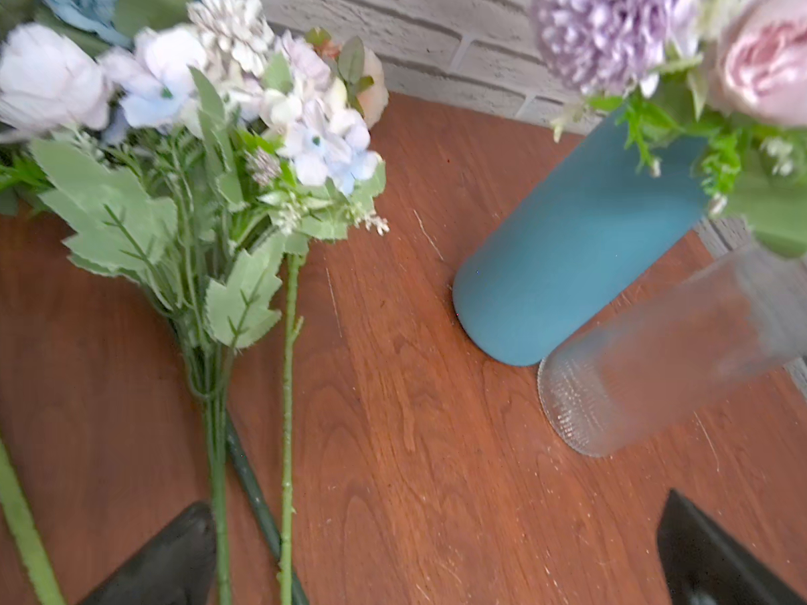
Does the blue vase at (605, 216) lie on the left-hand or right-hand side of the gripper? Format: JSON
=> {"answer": "right"}
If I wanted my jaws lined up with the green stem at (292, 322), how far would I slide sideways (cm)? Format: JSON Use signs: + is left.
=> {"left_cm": 8.7}
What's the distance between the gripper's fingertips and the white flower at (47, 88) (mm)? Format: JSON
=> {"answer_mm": 215}
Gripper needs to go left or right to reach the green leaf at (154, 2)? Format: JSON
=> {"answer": "left"}
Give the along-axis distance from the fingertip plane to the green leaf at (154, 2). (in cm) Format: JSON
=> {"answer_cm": 21.6}
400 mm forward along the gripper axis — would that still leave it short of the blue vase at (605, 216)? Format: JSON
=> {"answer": false}
